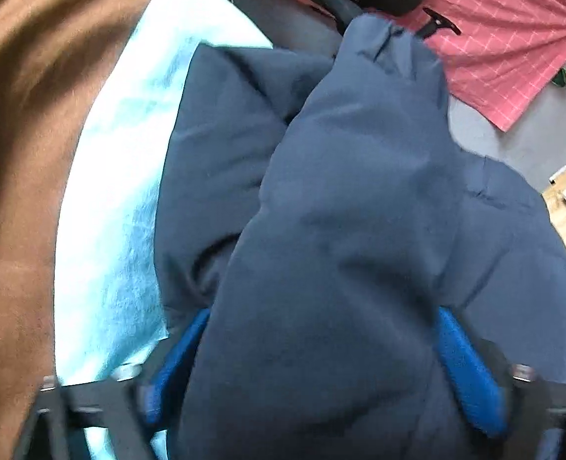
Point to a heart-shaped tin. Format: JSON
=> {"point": null}
How far are pixel (505, 62) and pixel (553, 200) from each other? In inches, please. No need to be exact. Format: JSON
=> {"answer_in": 35}
Does the photo show a red wall cloth? Format: JSON
=> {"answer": true}
Let me know the depth of pixel (448, 7). In inches, please. No need to be exact. Format: JSON
=> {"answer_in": 41}
